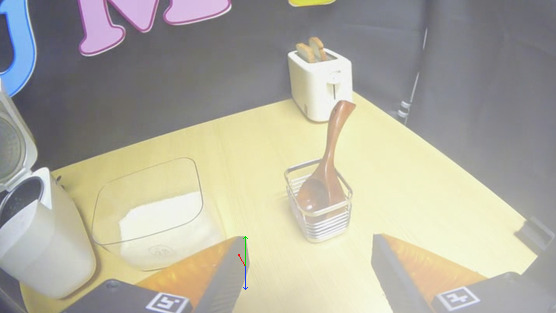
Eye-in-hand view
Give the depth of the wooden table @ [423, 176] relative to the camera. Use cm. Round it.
43

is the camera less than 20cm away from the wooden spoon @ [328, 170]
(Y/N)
N

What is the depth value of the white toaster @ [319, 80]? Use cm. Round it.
54

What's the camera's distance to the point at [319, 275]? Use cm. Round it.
32

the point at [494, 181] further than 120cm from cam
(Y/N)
N

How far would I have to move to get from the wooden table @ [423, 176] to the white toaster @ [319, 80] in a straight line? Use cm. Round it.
33

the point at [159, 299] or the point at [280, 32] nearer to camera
point at [159, 299]

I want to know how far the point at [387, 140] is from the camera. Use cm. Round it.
54

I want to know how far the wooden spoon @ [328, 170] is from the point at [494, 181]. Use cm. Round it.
66

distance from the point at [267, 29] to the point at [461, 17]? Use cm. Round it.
56

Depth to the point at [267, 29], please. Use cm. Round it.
55

